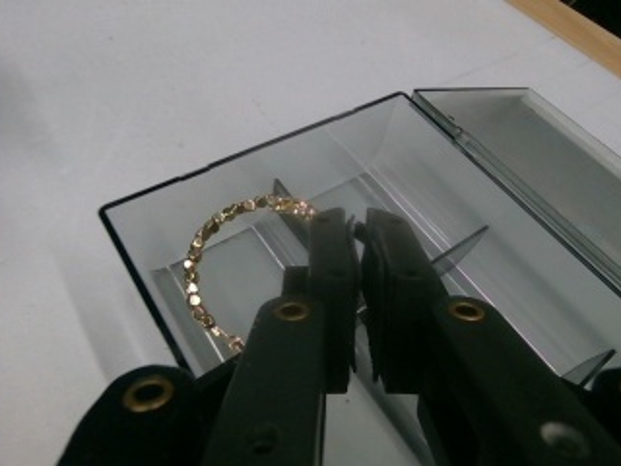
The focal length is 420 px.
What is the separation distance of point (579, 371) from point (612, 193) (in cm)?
11.8

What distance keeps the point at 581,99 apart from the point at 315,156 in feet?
0.663

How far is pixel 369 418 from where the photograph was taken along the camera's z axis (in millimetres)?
139

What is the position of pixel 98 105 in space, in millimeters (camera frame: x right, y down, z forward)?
(-103, -62, 207)

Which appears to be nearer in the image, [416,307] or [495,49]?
[416,307]

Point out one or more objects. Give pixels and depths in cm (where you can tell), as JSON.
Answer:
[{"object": "gold beaded bracelet", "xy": [195, 255]}, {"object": "box", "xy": [243, 164], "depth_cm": 14.2}]

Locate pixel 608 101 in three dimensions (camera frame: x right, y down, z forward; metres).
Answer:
(0.190, -0.084, 0.262)

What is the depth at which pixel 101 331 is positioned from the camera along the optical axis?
5.81 inches

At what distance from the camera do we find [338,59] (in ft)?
0.826

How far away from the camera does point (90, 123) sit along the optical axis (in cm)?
20.0

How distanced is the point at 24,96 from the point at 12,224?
7.6 cm

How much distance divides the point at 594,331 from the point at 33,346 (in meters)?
0.190

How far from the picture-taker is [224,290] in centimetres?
15.9

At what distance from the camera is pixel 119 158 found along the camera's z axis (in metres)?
0.190

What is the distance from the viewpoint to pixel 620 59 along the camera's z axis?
1.088 feet

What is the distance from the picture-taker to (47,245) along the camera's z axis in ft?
0.535

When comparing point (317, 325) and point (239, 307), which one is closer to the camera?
point (317, 325)

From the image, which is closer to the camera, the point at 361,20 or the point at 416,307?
the point at 416,307
